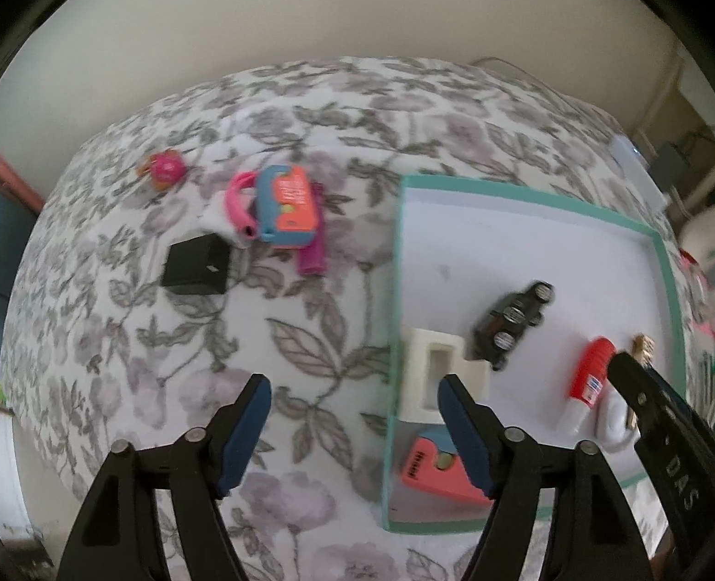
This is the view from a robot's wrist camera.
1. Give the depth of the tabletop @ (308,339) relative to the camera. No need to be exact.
7in
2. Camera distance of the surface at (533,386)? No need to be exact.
6in
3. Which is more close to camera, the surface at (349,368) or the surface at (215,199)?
The surface at (349,368)
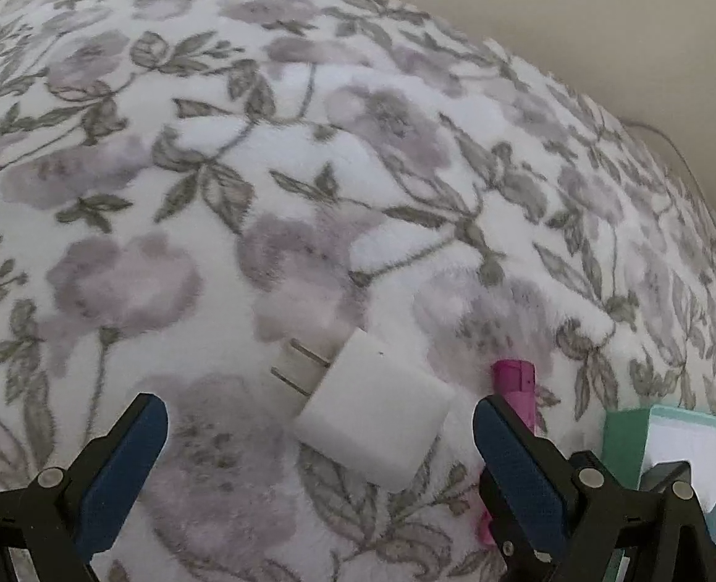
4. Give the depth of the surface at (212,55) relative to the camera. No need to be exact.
7in
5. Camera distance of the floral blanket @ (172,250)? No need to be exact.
6in
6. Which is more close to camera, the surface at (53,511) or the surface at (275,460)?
The surface at (53,511)
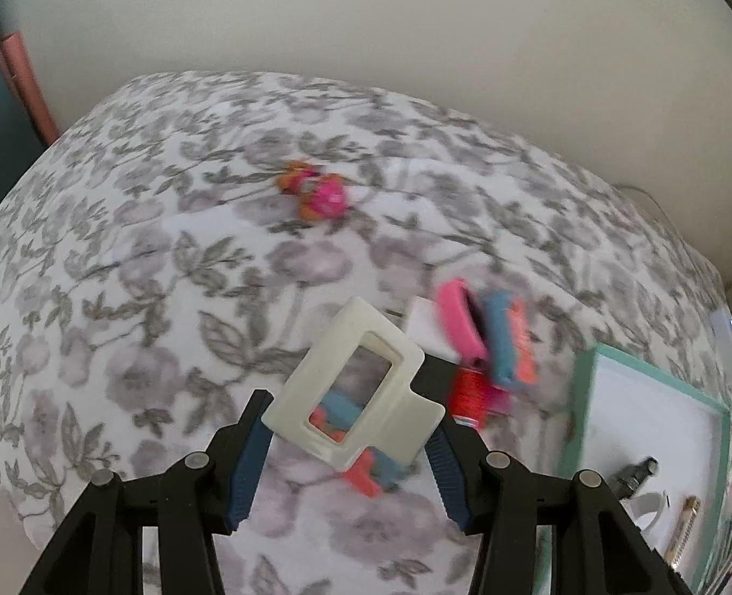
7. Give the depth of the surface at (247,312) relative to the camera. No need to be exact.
10in
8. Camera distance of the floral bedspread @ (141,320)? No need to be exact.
9in
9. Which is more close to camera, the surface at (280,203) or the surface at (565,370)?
The surface at (565,370)
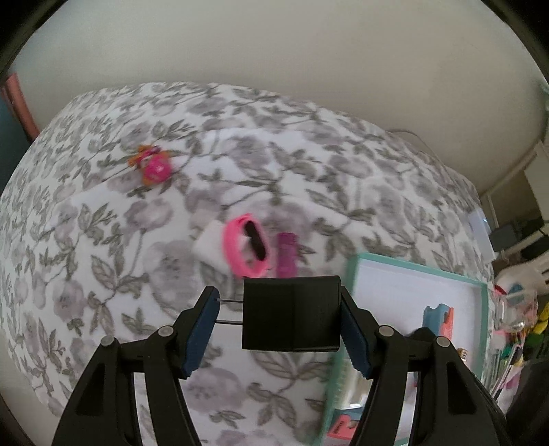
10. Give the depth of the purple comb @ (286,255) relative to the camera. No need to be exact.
9in
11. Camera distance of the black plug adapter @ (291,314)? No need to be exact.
4in
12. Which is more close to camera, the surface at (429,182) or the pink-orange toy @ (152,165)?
The pink-orange toy @ (152,165)
